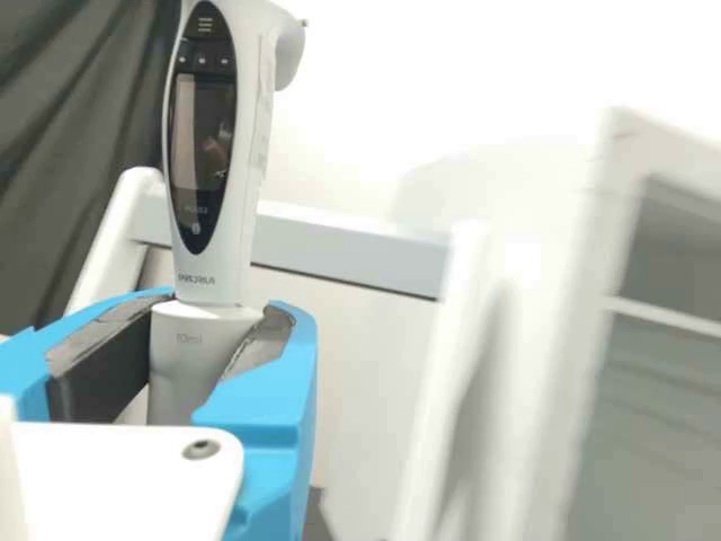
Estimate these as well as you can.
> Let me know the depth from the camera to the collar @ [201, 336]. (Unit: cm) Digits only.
11.6
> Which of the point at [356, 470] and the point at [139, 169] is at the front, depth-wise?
point at [139, 169]
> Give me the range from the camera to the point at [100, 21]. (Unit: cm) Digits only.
112.1
